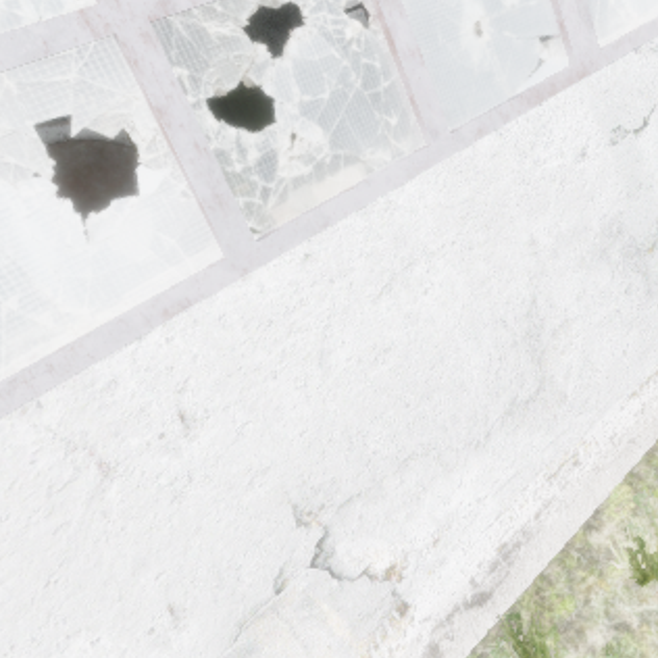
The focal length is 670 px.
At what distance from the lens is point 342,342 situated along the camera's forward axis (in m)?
3.46

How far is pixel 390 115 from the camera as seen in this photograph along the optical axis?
11.2 m

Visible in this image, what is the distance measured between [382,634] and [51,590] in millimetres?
1748

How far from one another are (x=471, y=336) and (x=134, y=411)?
1.85m

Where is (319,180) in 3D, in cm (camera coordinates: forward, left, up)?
(1327, 15, 307)

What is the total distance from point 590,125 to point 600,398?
73.2 inches

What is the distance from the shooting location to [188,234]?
926cm

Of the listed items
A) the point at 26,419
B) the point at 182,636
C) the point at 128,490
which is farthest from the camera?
the point at 182,636

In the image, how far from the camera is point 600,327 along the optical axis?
4.40 m

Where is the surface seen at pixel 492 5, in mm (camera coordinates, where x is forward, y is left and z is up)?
(13153, -3532, 7025)

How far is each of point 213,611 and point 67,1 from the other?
19641 mm

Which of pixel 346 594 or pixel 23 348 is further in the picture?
pixel 23 348

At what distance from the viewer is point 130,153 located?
9027mm

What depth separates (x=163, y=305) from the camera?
3.04m

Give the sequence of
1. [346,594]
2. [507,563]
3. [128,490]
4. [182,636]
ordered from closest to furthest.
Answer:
[128,490] → [182,636] → [346,594] → [507,563]

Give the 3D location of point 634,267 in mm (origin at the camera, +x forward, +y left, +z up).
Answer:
(4472, -2169, 440)

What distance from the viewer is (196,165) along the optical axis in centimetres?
298

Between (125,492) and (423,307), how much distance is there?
1.66 metres

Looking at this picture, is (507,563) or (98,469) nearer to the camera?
(98,469)

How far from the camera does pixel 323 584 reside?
3.67 meters

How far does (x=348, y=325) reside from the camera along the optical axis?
346cm

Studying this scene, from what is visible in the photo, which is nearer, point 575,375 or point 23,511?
point 23,511

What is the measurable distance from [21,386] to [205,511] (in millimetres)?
973
